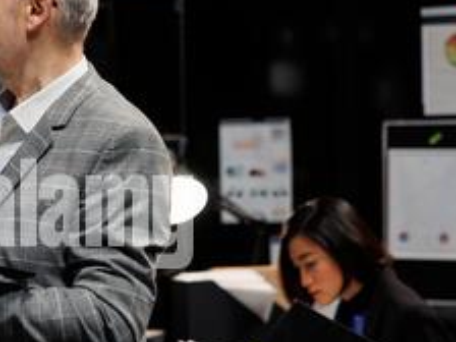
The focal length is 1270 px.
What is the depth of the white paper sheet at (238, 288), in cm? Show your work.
Edges: (174, 276), (269, 319)
Real size ≈ 26.8 cm
Size in pixels = √((269 - 174)² + (319 - 276)²) = 104 px
Distance = focal length · real size / size in pixels = 1270 · 26.8 / 104 = 327.3 cm
